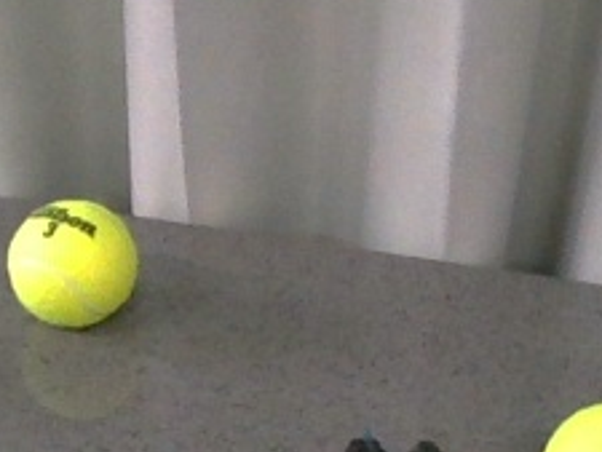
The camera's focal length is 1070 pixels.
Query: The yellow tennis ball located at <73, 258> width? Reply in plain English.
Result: In reality, the yellow tennis ball located at <73, 258> is 6.8 centimeters wide.
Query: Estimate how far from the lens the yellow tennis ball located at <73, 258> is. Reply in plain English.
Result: Relative to the camera, the yellow tennis ball located at <73, 258> sits at a depth of 55.7 centimeters.
